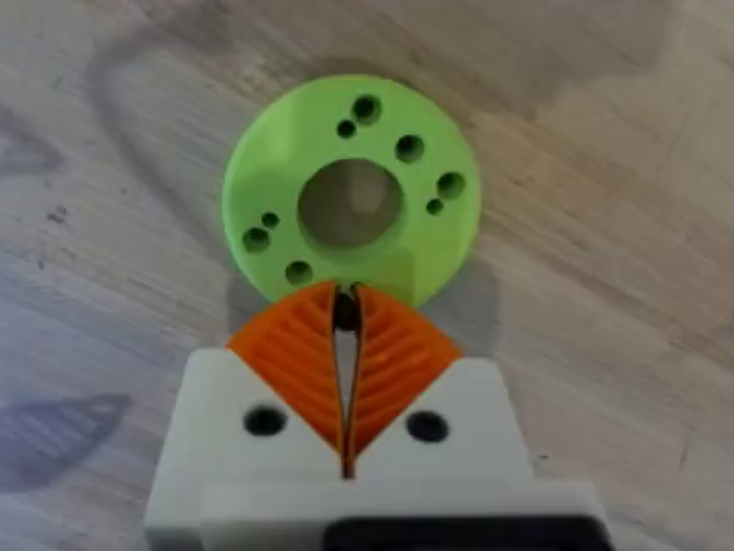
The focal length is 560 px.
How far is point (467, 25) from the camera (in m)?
0.186
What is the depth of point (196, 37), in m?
0.185
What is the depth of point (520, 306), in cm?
22.5
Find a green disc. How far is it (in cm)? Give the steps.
Position in the image: (350, 115)
Opposite edges: (226, 183), (479, 194)
Apparent size = √((479 - 226)² + (194 - 183)²) = 253 px
True size ≈ 8.5 cm
Depth = focal length × true size / apparent size = 560 × 8.5 / 253 = 18.8 cm
